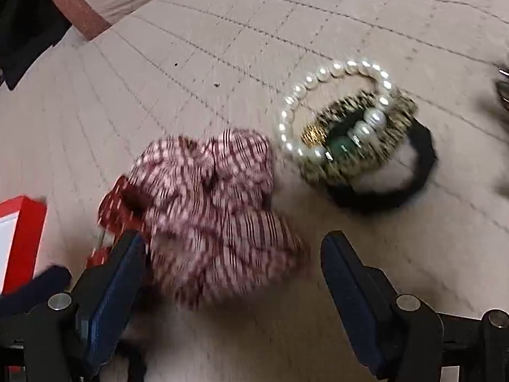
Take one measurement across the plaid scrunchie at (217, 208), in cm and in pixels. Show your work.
Actual size ≈ 7.9 cm
Opposite edges: (168, 136), (224, 301)
Apparent size = √((224 - 168)² + (301 - 136)²) = 174 px
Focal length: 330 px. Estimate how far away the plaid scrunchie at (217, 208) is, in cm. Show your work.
Depth = focal length · actual size / apparent size = 330 · 7.9 / 174 = 15.0 cm
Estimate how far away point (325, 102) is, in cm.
17.9
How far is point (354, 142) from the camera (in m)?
0.141
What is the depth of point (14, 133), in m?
0.483
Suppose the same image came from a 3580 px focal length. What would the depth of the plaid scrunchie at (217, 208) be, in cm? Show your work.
Depth = focal length · actual size / apparent size = 3580 · 7.9 / 174 = 162.5 cm
